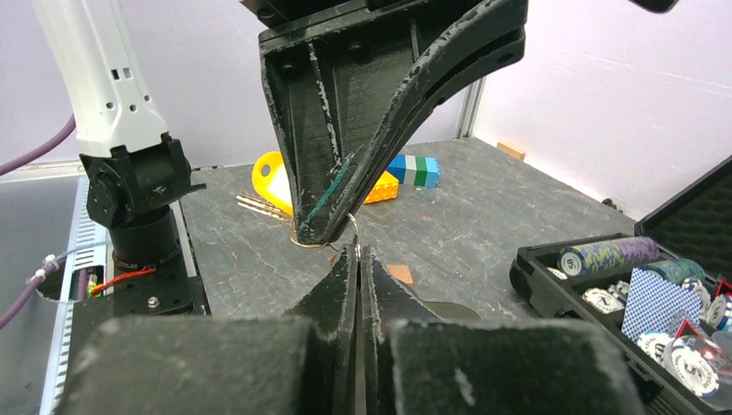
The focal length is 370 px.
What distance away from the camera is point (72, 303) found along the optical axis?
368 millimetres

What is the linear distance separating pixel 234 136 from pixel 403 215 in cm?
37.4

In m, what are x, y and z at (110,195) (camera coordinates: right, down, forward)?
(-0.230, -0.012, 0.336)

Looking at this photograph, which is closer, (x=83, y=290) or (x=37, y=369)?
(x=37, y=369)

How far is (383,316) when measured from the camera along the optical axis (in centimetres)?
7.7

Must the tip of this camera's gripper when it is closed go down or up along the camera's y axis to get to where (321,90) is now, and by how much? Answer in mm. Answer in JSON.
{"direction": "up", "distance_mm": 62}

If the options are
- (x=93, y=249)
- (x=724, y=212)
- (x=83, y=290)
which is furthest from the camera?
(x=724, y=212)

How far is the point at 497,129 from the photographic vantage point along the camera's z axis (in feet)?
3.023

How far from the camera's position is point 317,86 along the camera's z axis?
0.468 feet

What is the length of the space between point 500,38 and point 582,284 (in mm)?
354

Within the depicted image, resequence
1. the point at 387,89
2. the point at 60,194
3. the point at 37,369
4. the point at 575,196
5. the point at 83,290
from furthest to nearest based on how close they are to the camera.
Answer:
the point at 575,196, the point at 60,194, the point at 83,290, the point at 37,369, the point at 387,89

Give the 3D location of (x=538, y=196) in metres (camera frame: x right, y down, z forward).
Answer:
(0.326, -0.023, 0.696)

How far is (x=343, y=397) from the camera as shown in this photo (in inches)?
2.29

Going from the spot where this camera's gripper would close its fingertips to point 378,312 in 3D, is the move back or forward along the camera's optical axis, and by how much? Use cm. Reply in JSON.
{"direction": "back", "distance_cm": 7.0}

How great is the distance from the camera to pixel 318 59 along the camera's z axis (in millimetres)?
141

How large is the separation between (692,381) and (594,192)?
50.5cm

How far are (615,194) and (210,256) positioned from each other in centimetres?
71.8

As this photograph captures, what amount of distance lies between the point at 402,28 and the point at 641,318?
37.7cm

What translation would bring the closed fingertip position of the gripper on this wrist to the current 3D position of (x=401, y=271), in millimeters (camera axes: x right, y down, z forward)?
(44, 55, 274)

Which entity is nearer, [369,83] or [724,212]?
[369,83]

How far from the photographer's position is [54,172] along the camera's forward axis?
576 mm

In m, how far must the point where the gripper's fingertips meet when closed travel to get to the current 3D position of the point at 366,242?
0.365

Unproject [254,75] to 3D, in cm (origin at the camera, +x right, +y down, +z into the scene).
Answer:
(-20.2, -24.4, 68.2)

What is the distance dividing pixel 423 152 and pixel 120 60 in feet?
1.979

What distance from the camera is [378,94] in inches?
5.65

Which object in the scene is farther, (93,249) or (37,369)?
(93,249)

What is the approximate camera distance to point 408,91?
0.429ft
